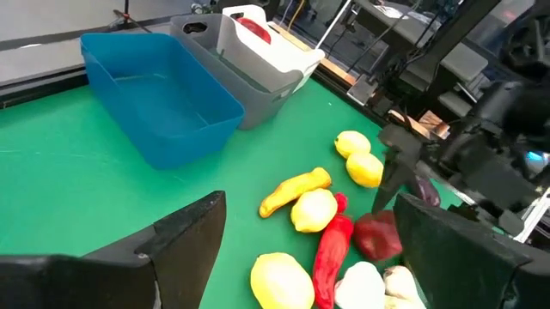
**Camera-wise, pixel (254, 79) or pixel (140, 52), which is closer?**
pixel (140, 52)

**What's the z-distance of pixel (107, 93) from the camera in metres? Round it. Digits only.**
0.32

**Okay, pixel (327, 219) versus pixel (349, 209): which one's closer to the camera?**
pixel (327, 219)

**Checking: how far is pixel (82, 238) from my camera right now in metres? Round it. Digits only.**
0.25

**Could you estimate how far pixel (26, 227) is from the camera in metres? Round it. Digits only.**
0.24

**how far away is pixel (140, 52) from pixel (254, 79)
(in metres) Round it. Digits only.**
0.21

